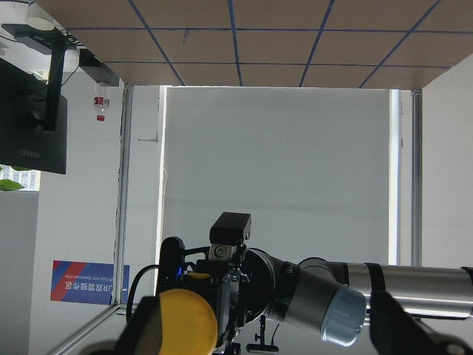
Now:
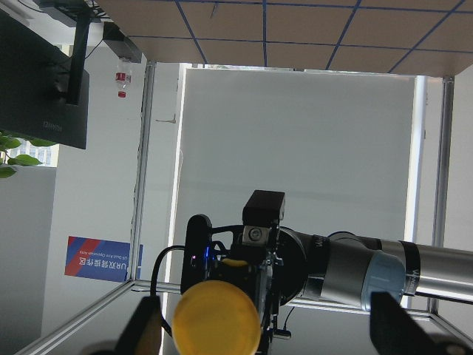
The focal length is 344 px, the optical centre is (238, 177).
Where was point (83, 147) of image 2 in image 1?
[63, 172]
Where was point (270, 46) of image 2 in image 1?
[243, 68]
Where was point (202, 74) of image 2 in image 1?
[182, 92]
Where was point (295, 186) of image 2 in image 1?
[279, 198]
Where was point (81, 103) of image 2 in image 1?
[59, 129]
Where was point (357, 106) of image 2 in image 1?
[335, 117]
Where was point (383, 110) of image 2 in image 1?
[361, 121]
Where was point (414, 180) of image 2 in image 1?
[395, 188]
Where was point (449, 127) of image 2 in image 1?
[420, 137]
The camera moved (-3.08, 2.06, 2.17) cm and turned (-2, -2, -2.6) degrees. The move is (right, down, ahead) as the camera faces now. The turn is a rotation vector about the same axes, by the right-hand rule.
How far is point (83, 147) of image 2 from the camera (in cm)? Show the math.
Match in image 1: (63, 172)
Lens distortion: small
Without the rotation = (63, 172) rotated by (2, 2, 2.6) degrees = (78, 153)
Parallax in y = 153 − 147 = 6 px, too small to triangulate
Depth ≈ 138.0 cm
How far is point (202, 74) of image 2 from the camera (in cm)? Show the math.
Match in image 1: (182, 92)
Lens distortion: small
Without the rotation = (182, 92) rotated by (2, 2, 2.6) degrees = (198, 77)
Parallax in x = 198 − 202 = -4 px, too small to triangulate
Depth ≈ 259.3 cm
